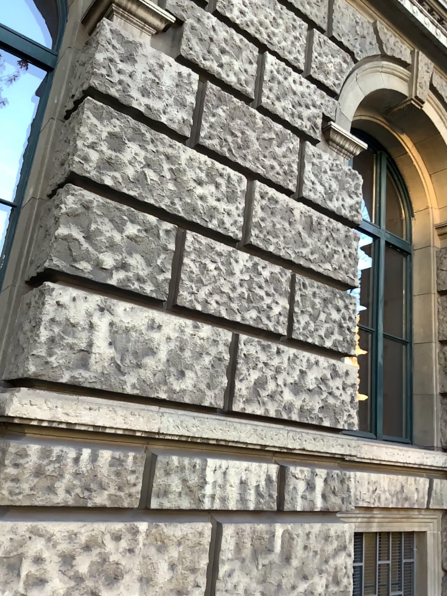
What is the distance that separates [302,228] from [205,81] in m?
1.14

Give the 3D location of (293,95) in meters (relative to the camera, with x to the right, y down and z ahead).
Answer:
(0.52, -1.43, 3.62)

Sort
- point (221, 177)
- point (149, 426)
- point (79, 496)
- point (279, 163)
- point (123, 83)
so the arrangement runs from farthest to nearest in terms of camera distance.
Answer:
point (279, 163)
point (221, 177)
point (123, 83)
point (149, 426)
point (79, 496)

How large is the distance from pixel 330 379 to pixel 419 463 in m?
1.52

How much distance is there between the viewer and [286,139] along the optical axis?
3.49m

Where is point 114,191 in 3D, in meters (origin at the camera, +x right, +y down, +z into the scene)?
(-0.56, -0.52, 2.58)

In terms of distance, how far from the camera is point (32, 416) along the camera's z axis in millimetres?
2129

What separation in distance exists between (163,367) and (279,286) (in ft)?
3.32

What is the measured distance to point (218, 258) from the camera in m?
2.92

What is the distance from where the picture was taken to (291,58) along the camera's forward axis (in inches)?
145

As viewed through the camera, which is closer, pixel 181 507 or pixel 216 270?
pixel 181 507

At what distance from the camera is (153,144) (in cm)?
278

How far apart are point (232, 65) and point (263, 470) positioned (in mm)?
2565

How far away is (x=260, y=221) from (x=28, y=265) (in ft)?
4.67

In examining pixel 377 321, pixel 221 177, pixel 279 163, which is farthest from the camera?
pixel 377 321

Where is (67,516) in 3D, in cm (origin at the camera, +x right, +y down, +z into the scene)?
(-67, 98, 215)

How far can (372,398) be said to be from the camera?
453cm

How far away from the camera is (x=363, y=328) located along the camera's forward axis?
467 centimetres

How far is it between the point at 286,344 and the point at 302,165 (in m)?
1.31

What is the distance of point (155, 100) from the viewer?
2836 mm

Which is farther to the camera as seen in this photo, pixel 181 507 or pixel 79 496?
pixel 181 507

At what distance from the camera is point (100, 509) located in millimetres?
2252

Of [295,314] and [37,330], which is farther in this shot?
[295,314]
